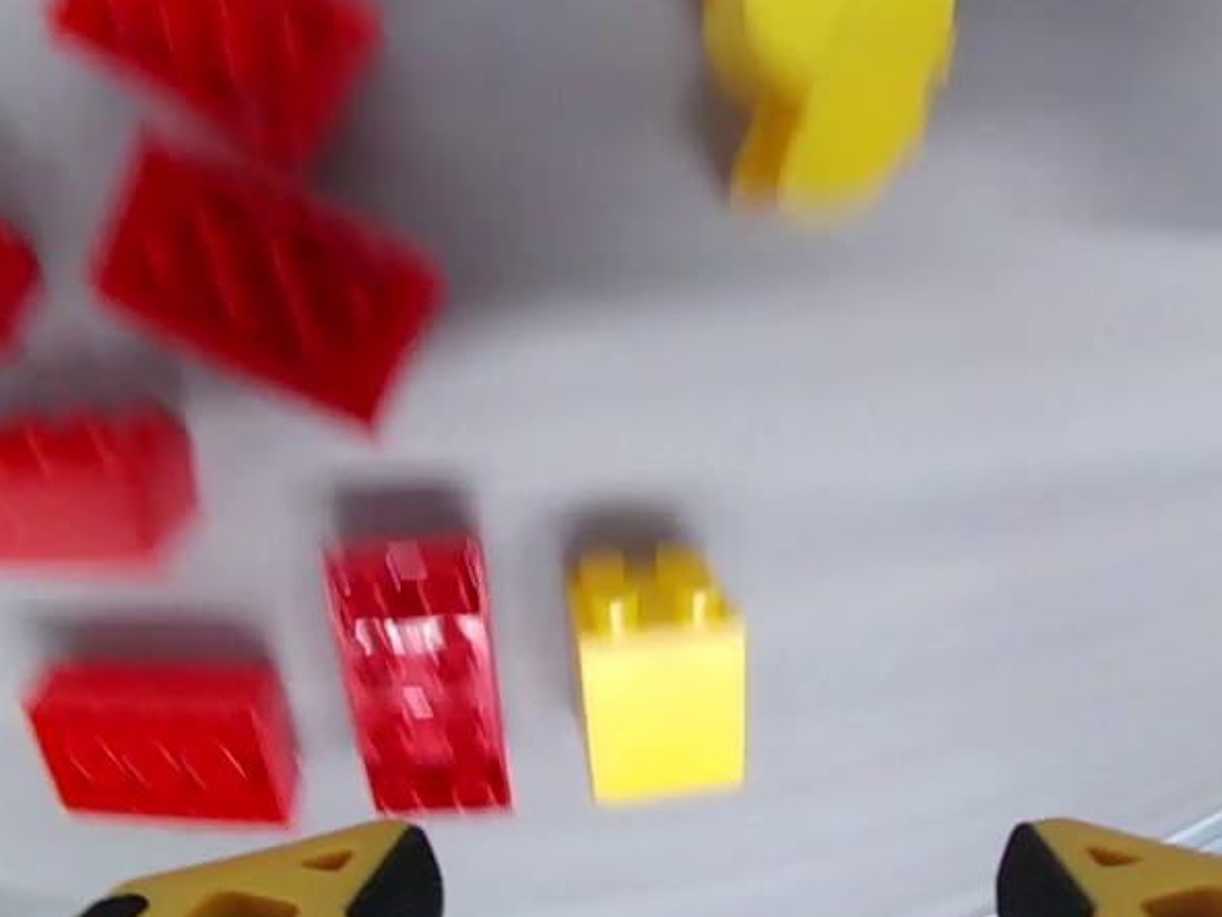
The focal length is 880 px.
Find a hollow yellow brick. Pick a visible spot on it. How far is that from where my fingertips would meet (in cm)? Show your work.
Where the fingertips would meet: at (714, 890), depth ≈ 9.0 cm
Hollow yellow brick: at (655, 628), depth ≈ 15.8 cm
Ahead = object depth - fingertip depth = 15.8 - 9.0 = 6.8 cm
Right of the fingertips ≈ -0.9 cm
Down from the fingertips ≈ -1.8 cm
Straight-line distance = sqrt(ahead^2 + right^2 + down^2) = sqrt(6.8^2 + (-0.9)^2 + (-1.8)^2) = 7.1 cm
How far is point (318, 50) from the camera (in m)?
0.122
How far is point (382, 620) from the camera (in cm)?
15.6
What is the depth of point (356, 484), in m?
0.166
